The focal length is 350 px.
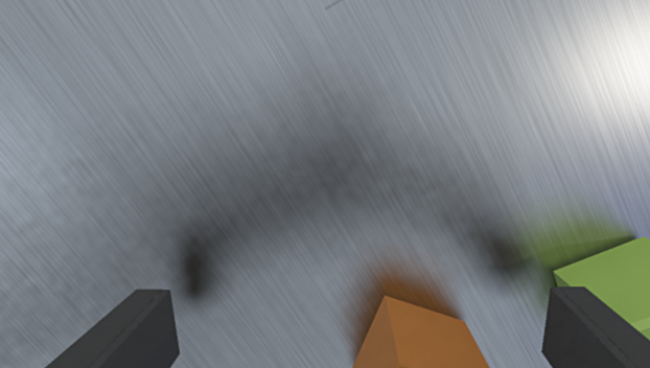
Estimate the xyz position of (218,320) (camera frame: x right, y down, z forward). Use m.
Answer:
(-0.033, 0.044, 0.118)

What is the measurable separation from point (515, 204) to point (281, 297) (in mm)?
79

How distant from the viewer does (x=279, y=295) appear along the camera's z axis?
0.375 ft

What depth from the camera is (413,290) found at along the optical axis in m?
0.11

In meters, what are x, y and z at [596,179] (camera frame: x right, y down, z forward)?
(0.084, -0.001, 0.099)

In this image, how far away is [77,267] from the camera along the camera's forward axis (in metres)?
0.11

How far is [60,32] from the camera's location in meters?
0.10

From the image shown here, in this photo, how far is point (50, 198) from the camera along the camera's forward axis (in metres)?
0.11

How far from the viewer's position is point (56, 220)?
4.35 inches

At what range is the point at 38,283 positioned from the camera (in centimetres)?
11.7

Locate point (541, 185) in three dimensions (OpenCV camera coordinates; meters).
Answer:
(0.067, 0.001, 0.101)

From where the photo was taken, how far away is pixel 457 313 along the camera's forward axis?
113mm

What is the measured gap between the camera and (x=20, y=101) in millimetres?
102
